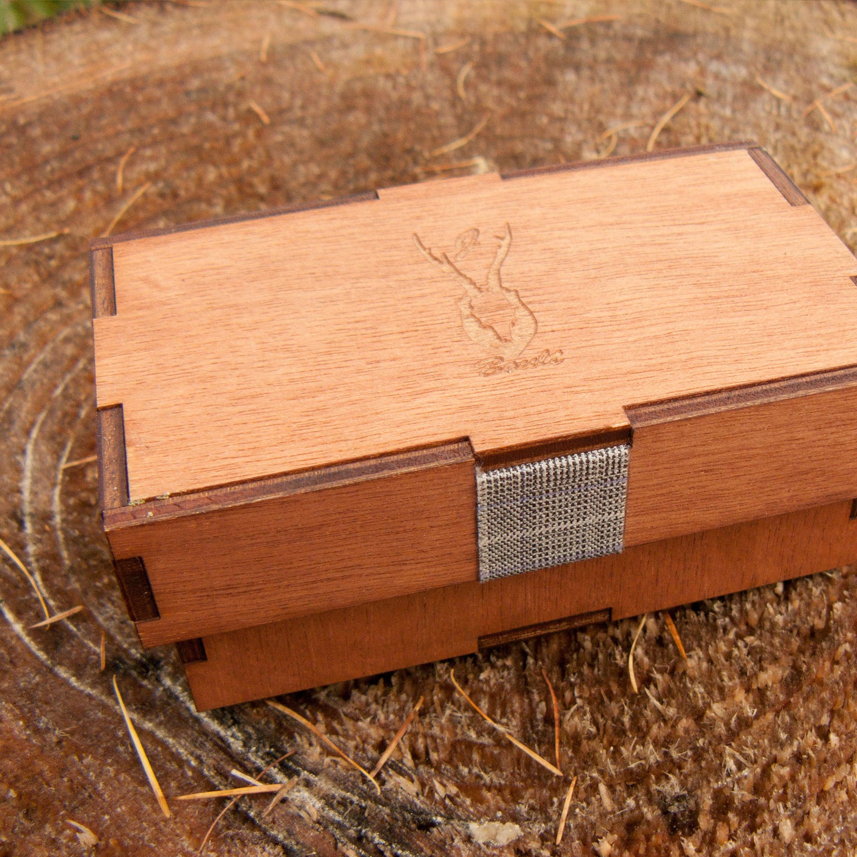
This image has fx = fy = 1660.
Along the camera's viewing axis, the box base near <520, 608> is 303 mm out.
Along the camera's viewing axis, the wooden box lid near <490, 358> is 284 mm out.
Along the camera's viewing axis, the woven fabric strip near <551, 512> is 282 mm out.
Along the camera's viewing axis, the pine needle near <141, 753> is 287 mm out.
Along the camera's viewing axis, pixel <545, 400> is 277 mm out.
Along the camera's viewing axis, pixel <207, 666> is 289 mm out.
